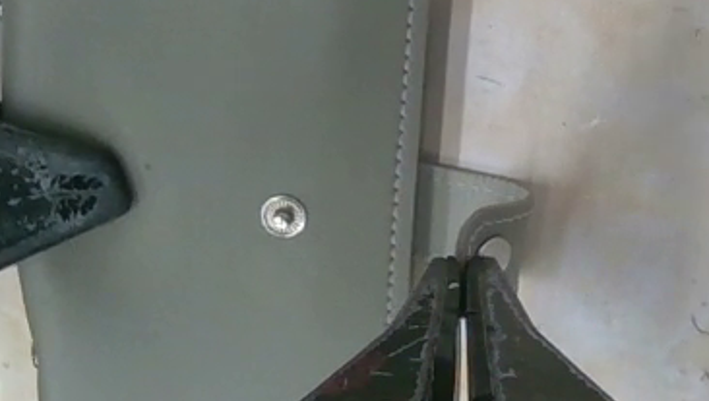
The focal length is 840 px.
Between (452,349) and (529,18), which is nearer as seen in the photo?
(452,349)

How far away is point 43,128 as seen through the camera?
170 millimetres

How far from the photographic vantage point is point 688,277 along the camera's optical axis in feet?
0.50

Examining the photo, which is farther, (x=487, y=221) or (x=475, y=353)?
(x=487, y=221)

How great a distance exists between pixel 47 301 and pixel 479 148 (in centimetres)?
9.4

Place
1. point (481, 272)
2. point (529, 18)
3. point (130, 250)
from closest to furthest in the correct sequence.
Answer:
point (481, 272)
point (529, 18)
point (130, 250)

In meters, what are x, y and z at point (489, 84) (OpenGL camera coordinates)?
(0.026, 0.023, -0.161)

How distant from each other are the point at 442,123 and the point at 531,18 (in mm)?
28

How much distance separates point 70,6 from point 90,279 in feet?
0.18

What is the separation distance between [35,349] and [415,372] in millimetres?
122

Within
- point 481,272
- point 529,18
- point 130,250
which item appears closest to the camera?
point 481,272

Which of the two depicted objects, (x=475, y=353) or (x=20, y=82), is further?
(x=20, y=82)

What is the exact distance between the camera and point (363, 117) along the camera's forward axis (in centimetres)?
16.0

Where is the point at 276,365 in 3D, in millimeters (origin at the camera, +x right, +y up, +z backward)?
(-15, -34, -181)

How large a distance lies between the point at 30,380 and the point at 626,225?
179 millimetres

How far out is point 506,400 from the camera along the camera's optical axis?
0.277 ft

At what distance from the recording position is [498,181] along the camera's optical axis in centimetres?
16.5

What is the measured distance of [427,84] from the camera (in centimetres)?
16.8

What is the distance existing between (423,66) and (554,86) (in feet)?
0.08

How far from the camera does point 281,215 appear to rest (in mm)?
169

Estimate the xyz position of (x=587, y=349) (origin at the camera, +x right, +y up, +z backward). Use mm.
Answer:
(48, -30, -167)

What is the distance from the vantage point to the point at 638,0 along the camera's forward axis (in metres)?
0.14

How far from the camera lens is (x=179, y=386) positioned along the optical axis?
0.18m
